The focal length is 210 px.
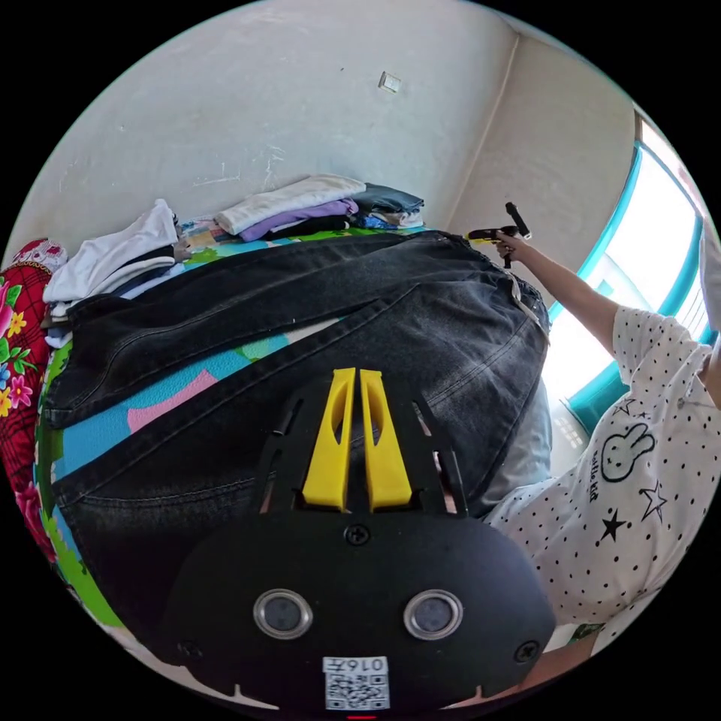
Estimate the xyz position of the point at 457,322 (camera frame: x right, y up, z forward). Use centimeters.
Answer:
(18.6, 8.8, 38.1)

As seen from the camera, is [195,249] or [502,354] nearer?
[502,354]

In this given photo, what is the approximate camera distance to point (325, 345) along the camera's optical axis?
0.988ft

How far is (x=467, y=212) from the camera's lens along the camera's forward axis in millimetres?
1392

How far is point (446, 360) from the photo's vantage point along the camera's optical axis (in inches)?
12.83

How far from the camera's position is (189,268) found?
379mm

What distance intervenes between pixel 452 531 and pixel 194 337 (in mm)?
369

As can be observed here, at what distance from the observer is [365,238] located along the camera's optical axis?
23.14 inches

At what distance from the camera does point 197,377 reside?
0.777 feet

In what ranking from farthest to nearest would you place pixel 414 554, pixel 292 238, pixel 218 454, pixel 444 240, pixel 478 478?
1. pixel 444 240
2. pixel 292 238
3. pixel 478 478
4. pixel 218 454
5. pixel 414 554

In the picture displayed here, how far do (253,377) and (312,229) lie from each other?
1.824 ft

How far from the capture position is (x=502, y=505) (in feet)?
1.183

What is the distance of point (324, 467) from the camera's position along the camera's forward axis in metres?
0.070

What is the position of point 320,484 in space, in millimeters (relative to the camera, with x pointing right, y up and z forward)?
(-14, -39, 64)

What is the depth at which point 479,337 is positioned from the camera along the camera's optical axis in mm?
371

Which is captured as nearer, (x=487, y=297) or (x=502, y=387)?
(x=502, y=387)

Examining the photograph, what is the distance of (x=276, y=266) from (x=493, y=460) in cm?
53.0

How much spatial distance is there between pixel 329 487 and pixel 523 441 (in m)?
0.615

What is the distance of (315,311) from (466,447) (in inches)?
12.02

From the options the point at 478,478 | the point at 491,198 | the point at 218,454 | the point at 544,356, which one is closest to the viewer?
the point at 218,454

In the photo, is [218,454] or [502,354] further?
[502,354]

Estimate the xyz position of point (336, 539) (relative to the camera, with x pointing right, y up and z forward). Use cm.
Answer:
(-0.7, -4.5, 4.4)

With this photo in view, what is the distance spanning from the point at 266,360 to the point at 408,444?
239mm
